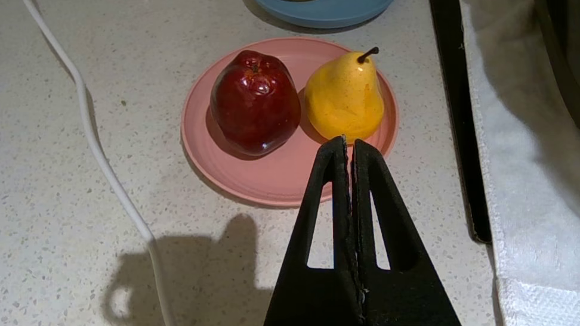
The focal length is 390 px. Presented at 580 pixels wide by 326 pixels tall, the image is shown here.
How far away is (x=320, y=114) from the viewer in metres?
0.332

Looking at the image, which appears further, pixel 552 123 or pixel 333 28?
pixel 333 28

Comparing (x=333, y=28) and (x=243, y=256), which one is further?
(x=333, y=28)

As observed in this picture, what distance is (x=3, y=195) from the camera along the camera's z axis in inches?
14.01

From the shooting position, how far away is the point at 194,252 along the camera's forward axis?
1.051ft

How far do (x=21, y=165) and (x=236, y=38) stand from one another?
254mm

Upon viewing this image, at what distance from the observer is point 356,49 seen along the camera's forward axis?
441mm

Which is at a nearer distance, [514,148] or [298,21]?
[514,148]

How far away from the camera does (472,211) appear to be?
0.323 metres

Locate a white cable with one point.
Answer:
(96, 146)

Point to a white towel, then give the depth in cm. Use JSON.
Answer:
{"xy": [551, 199], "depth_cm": 31.9}

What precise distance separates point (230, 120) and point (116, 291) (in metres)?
0.161

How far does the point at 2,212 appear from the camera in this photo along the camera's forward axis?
34.7 cm

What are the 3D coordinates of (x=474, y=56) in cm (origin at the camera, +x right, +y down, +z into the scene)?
(19.8, -11.4, 40.9)

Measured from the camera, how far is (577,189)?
0.322 metres

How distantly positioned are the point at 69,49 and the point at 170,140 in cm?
18.9

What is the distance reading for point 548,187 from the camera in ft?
1.068

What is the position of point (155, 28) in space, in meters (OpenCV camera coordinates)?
(-0.159, -0.160, 0.470)

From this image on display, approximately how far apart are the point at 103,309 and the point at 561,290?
348 mm
